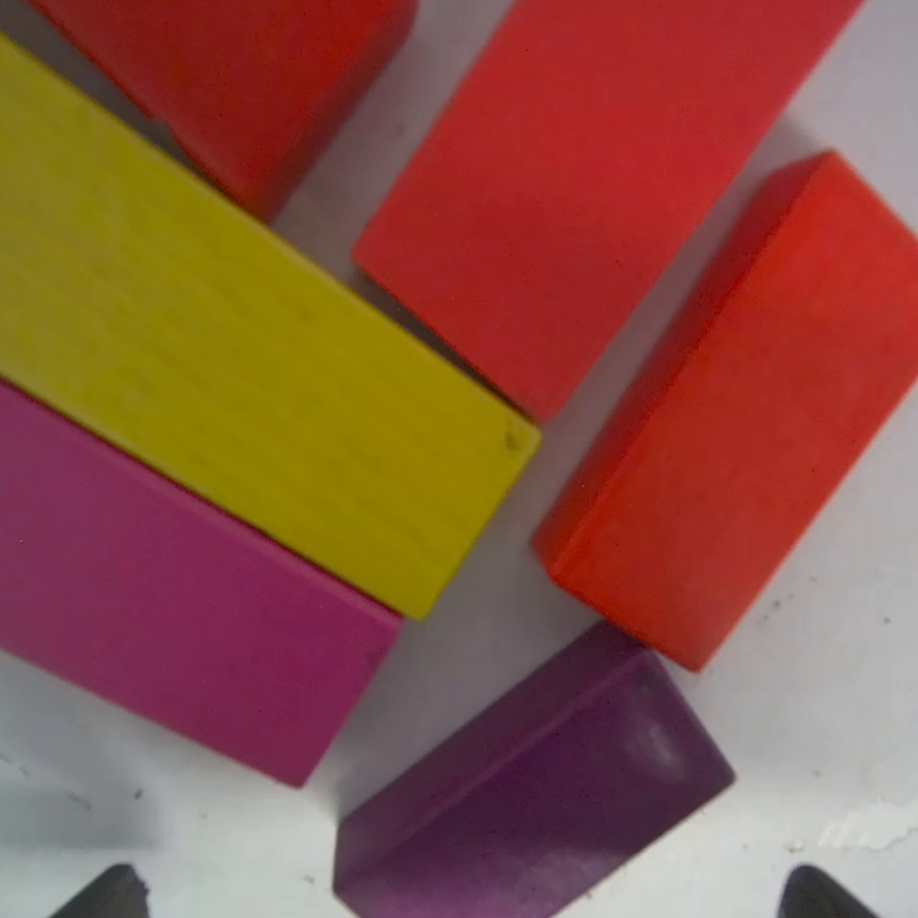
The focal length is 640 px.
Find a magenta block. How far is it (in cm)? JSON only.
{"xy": [23, 533], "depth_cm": 7.4}
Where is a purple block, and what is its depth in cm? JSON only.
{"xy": [589, 760], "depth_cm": 9.2}
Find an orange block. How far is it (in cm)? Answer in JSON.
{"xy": [821, 312], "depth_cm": 7.9}
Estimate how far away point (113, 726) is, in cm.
9.7
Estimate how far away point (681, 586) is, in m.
0.087
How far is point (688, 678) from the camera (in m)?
0.109
